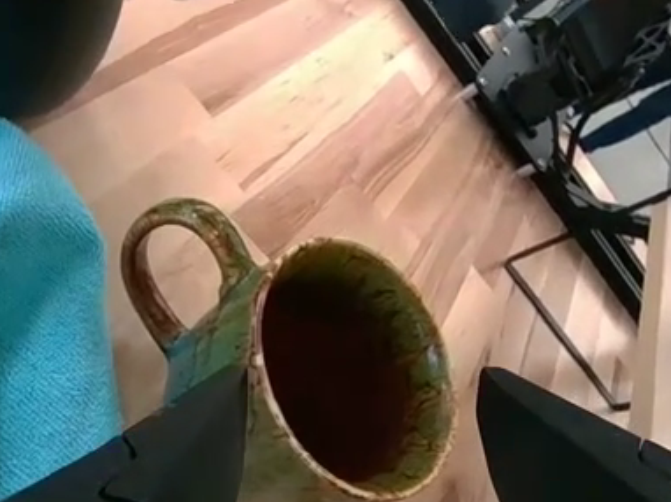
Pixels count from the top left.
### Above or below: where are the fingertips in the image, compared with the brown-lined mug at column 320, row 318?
below

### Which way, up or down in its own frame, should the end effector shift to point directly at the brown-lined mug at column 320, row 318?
down

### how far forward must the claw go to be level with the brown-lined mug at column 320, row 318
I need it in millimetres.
150 millimetres

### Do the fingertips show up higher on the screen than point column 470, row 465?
yes

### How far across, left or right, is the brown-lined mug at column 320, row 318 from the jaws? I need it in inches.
0.4 inches left

